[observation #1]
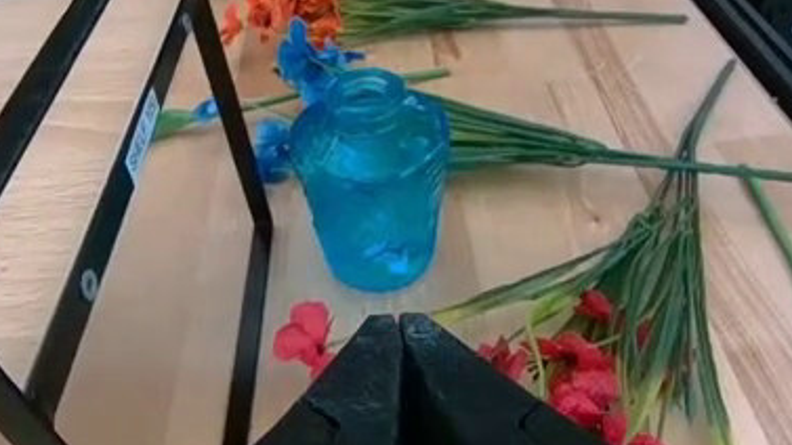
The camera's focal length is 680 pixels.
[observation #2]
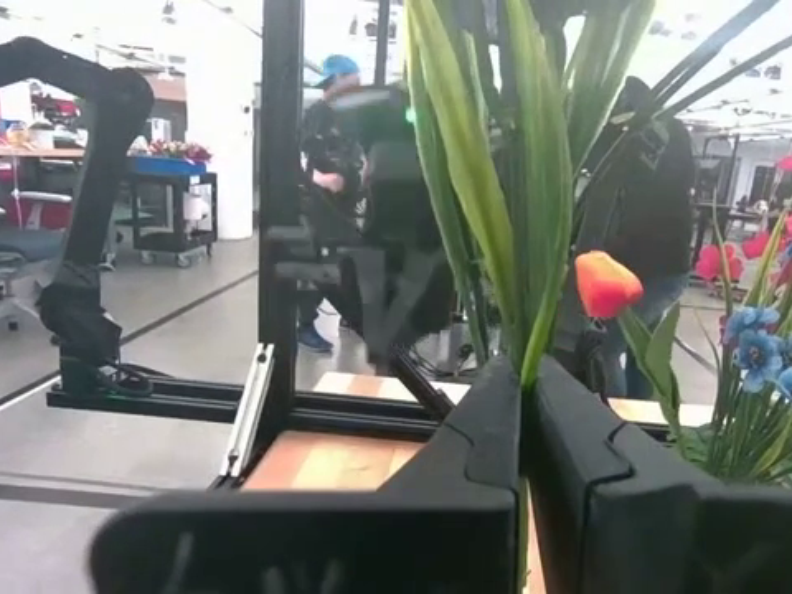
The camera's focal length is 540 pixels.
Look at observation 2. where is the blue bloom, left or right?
right
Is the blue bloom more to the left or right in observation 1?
left
